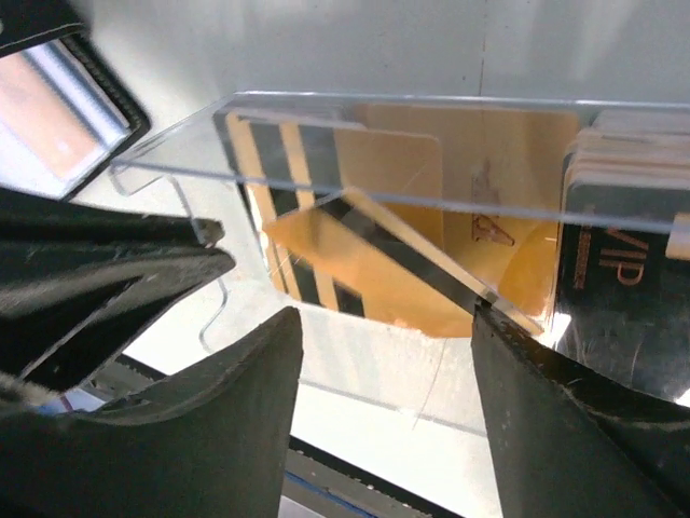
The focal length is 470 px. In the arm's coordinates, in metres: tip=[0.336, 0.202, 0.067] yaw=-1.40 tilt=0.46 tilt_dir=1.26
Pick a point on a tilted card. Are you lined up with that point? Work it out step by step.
Tilted card: pixel (380, 264)
Spot straight below the gripper: (395, 298)
Offset right in the image: about -0.003 m
Offset up in the image: about 0.018 m
Image right, in the arm's axes = (cos(yaw), sin(yaw)) = (cos(-1.40), sin(-1.40)) = (0.170, -0.985)
Image up, in the arm's axes = (-sin(yaw), cos(yaw)) = (0.985, 0.170)
Move = offset right * image right + offset up * image up = -0.003 * (0.170, -0.985) + 0.018 * (0.985, 0.170) = (0.017, 0.006) m
Goal = tip + move = (0.336, 0.202) + (0.017, 0.006) = (0.353, 0.208) m
Length of the move = sqrt(0.017^2 + 0.006^2) = 0.018 m
Lined up (within 0.02 m)? 0.018 < 0.02, so yes
